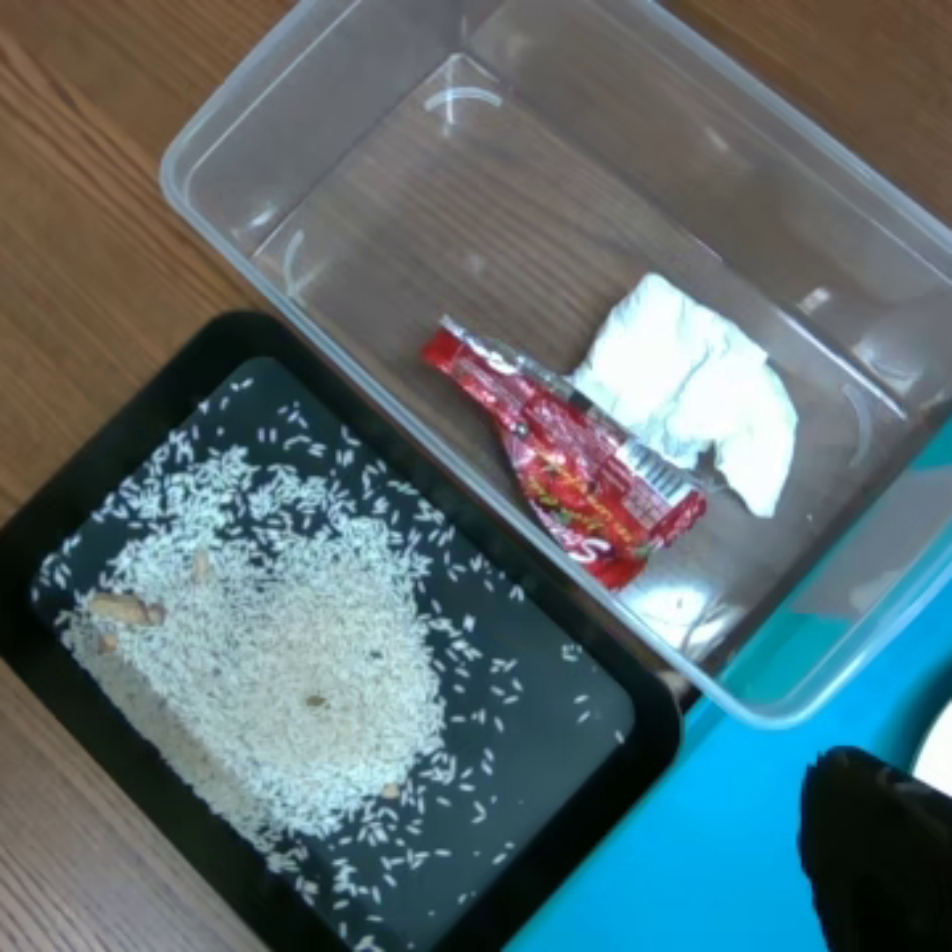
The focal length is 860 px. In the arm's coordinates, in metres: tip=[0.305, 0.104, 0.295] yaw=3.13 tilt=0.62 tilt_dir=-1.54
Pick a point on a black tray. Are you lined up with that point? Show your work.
Black tray: pixel (210, 368)
Where the gripper would land if lowered vertically: (413, 664)
Gap right in the picture ≈ -0.099 m
Gap up in the picture ≈ 0.138 m
Picture right, in the arm's axes = (cos(yaw), sin(yaw)) = (cos(3.13), sin(3.13)) = (-1.000, 0.012)
Picture up, in the arm's axes = (-sin(yaw), cos(yaw)) = (-0.012, -1.000)
Move = gap right × picture right + gap up × picture up = -0.099 × (-1.000, 0.012) + 0.138 × (-0.012, -1.000) = (0.097, -0.139) m
Target = tip + move = (0.305, 0.104) + (0.097, -0.139) = (0.402, -0.035) m
Length of the move = √(0.097² + (-0.139)²) = 0.169 m
Lined up (within 0.02 m)? 0.169 ≥ 0.02, so no
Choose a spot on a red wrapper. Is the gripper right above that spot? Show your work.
Red wrapper: pixel (614, 501)
Where the gripper would land if lowered vertically: (413, 664)
Gap right in the picture ≈ 0.084 m
Gap up in the picture ≈ 0.070 m
Picture right, in the arm's axes = (cos(yaw), sin(yaw)) = (cos(3.13), sin(3.13)) = (-1.000, 0.012)
Picture up, in the arm's axes = (-sin(yaw), cos(yaw)) = (-0.012, -1.000)
Move = gap right × picture right + gap up × picture up = 0.084 × (-1.000, 0.012) + 0.070 × (-0.012, -1.000) = (-0.085, -0.069) m
Target = tip + move = (0.305, 0.104) + (-0.085, -0.069) = (0.220, 0.035) m
Length of the move = √((-0.085)² + (-0.069)²) = 0.109 m
Lined up (within 0.02 m)? 0.109 ≥ 0.02, so no
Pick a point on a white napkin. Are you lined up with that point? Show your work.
White napkin: pixel (673, 374)
Where the gripper would land if lowered vertically: (413, 664)
Gap right in the picture ≈ 0.112 m
Gap up in the picture ≈ 0.126 m
Picture right, in the arm's axes = (cos(yaw), sin(yaw)) = (cos(3.13), sin(3.13)) = (-1.000, 0.012)
Picture up, in the arm's axes = (-sin(yaw), cos(yaw)) = (-0.012, -1.000)
Move = gap right × picture right + gap up × picture up = 0.112 × (-1.000, 0.012) + 0.126 × (-0.012, -1.000) = (-0.114, -0.125) m
Target = tip + move = (0.305, 0.104) + (-0.114, -0.125) = (0.191, -0.021) m
Length of the move = √((-0.114)² + (-0.125)²) = 0.169 m
Lined up (within 0.02 m)? 0.169 ≥ 0.02, so no
